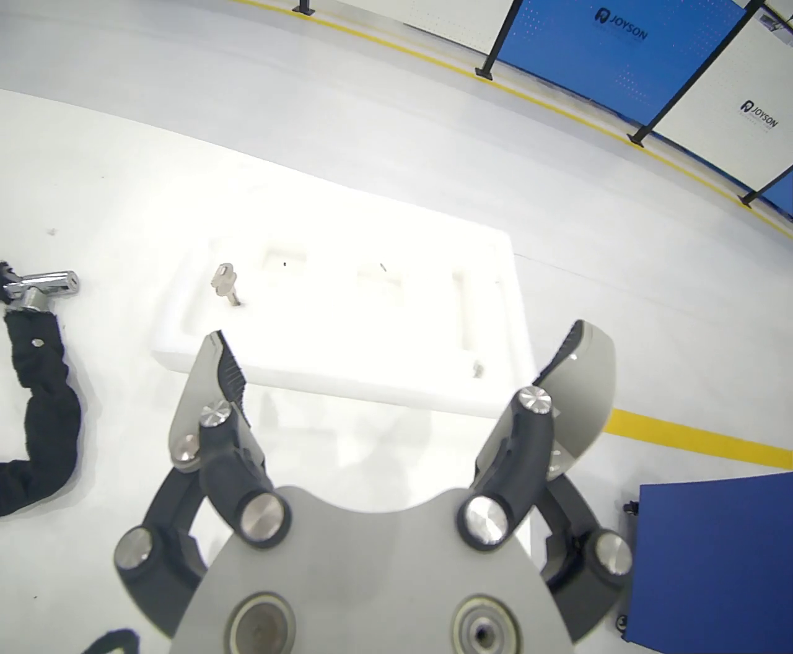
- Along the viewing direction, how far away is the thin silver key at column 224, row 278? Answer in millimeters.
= 198
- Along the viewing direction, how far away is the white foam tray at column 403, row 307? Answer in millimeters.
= 247
